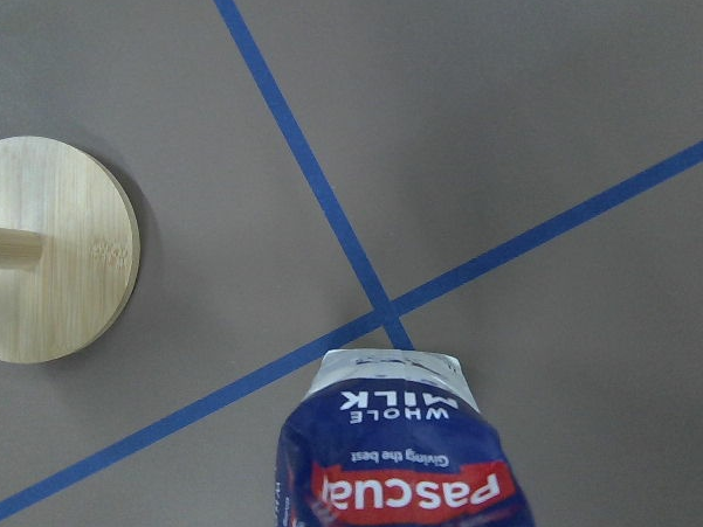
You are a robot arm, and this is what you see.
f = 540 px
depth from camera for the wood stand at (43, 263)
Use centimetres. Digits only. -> 30.1
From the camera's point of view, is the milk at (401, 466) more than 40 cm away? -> Nope
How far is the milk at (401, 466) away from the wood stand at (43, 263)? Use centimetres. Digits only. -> 24.4
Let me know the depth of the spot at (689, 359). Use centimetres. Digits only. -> 29.2
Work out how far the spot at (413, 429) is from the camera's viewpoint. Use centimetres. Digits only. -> 16.5
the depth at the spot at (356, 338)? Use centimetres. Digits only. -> 30.3
